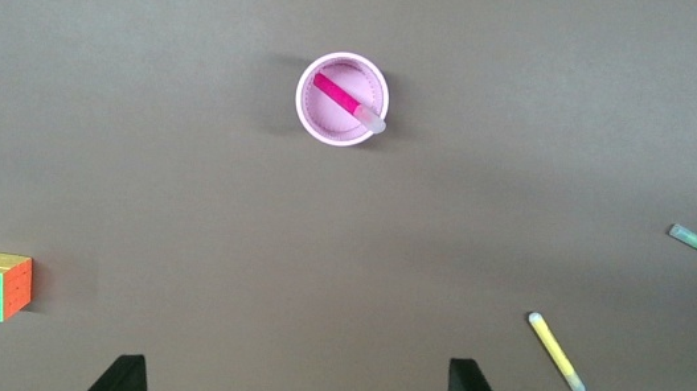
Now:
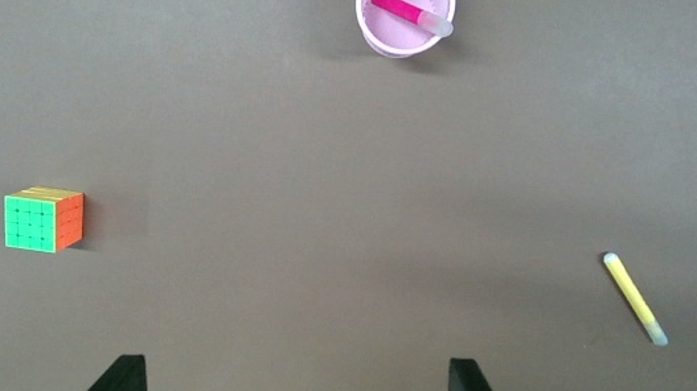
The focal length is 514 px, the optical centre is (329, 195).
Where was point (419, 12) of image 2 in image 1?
[356, 106]
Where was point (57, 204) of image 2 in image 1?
[5, 274]
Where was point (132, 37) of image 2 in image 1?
[81, 109]
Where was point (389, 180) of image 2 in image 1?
[331, 246]
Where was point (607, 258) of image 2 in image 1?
[532, 317]
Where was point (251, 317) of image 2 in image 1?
[200, 375]
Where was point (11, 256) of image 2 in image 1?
out of view
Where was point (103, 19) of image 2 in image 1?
[51, 91]
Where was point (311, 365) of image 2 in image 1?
out of view
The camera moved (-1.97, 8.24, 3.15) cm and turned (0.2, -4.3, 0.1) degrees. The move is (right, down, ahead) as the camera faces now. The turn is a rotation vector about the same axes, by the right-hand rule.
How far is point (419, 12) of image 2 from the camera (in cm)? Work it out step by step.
In image 1: (356, 106)
Lens distortion: small
Without the rotation = (356, 106) rotated by (-0.2, 4.3, -0.1) degrees = (395, 107)
Shift in y = 107 − 12 = 95 px
Pixels from centre = 107 − 195 = -88 px
Depth = (focal length × move down − pixels from centre × move ahead) / shift = (514 × 8.24 − (-88) × 3.15) / 95 = (4235.36 − (-277.2)) / 95 = 4512.56 / 95 = 47.5 cm
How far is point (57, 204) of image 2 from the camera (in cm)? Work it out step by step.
In image 1: (5, 274)
Lens distortion: small
Without the rotation = (5, 274) rotated by (-0.2, 4.3, -0.1) degrees = (57, 273)
Shift in y = 273 − 204 = 69 px
Pixels from centre = 273 − 195 = 78 px
Depth = (focal length × move down − pixels from centre × move ahead) / shift = (514 × 8.24 − 78 × 3.15) / 69 = (4235.36 − 245.7) / 69 = 3989.66 / 69 = 57.8 cm
